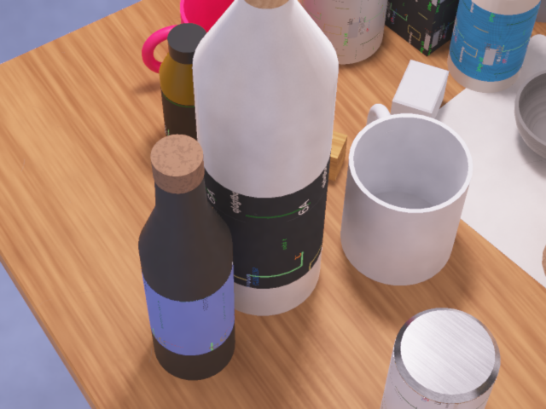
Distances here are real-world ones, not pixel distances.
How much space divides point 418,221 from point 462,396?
0.499 feet

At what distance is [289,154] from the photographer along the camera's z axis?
68.8 centimetres

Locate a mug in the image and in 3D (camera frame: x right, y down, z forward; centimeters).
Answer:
(405, 179), at (10.5, -2.0, 89.5)

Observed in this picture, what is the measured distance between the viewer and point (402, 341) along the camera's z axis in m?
0.701

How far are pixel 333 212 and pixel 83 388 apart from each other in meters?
0.240

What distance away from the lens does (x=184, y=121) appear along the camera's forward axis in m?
0.885

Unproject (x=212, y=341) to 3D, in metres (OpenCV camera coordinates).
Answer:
(-0.041, 0.094, 0.777)

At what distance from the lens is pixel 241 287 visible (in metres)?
0.821

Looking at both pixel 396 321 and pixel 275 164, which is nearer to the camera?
pixel 275 164

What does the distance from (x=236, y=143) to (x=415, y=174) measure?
9.68 inches

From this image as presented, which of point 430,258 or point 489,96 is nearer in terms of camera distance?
point 430,258

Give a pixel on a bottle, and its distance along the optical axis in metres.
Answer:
[187,266], 0.697 metres

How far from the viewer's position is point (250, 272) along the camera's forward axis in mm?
799

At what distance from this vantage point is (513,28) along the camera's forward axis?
2.987 feet

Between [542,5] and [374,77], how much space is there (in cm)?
16.6

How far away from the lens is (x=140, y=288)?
861 millimetres

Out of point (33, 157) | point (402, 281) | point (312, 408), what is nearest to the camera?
point (312, 408)

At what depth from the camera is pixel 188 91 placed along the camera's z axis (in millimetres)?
857

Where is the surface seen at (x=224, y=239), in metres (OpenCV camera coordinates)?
(-0.030, 0.022, 0.710)
